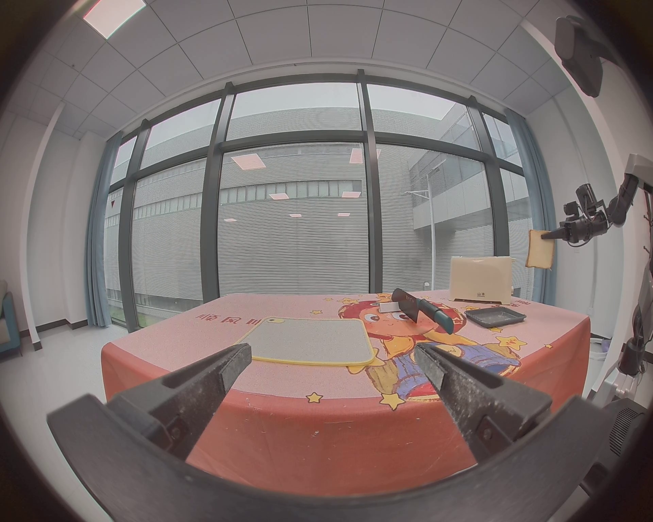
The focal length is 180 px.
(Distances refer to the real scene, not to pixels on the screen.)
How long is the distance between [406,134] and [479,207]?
1064 mm

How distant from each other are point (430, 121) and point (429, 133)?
0.18 m

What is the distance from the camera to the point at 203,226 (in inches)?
54.50

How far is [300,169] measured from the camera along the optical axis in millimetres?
1500

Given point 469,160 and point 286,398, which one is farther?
point 469,160

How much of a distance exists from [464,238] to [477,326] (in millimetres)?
1557

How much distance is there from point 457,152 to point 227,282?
104.82 inches

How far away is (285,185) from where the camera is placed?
4.953 ft

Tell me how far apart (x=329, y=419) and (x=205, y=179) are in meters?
1.90

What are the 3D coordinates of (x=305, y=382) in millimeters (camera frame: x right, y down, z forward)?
(-27, 167, 212)

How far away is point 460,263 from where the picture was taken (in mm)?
537

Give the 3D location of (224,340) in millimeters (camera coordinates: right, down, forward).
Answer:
(-209, 166, 318)

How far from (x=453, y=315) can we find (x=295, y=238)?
1.31 metres

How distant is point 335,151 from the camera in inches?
58.37

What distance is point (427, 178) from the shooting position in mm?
1447

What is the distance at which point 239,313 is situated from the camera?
0.49 meters

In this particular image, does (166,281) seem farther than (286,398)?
Yes

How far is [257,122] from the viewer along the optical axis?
1.48 meters

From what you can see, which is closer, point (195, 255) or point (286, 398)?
point (286, 398)

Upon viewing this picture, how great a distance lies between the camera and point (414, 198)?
145.6cm

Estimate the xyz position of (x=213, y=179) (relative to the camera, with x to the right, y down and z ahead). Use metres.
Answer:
(-1.057, -0.761, 1.410)
